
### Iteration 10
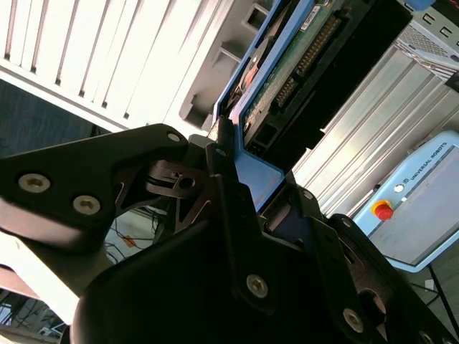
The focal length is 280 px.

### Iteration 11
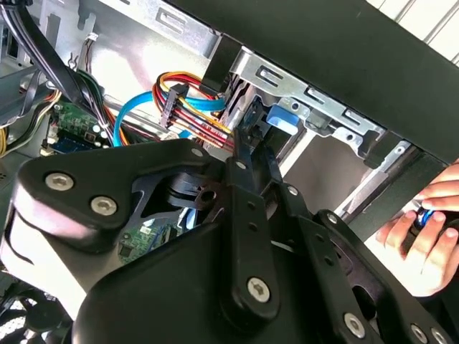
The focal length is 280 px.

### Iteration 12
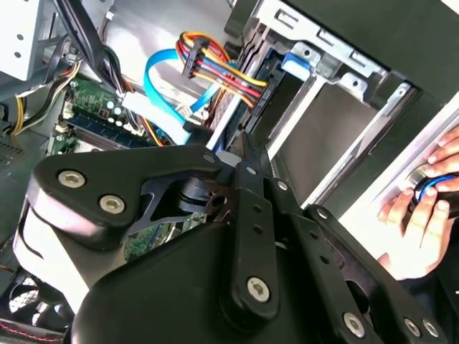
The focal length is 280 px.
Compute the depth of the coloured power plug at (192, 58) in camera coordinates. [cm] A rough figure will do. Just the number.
17
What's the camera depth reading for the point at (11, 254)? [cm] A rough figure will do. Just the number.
35
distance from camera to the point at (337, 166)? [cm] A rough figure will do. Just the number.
19
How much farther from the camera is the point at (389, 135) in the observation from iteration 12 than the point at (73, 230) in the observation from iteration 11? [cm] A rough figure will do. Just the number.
10
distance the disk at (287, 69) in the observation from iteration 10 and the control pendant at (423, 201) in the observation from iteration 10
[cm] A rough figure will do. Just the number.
54
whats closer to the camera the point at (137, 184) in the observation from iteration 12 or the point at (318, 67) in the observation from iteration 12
point at (137, 184) in the observation from iteration 12
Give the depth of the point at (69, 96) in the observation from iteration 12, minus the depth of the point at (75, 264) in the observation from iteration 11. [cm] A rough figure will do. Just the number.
25
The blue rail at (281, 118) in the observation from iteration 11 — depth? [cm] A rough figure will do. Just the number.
14
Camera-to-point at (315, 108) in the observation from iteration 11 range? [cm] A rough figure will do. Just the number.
15
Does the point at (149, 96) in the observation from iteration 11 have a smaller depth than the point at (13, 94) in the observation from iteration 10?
yep
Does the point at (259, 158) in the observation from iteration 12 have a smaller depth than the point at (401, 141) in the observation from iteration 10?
yep
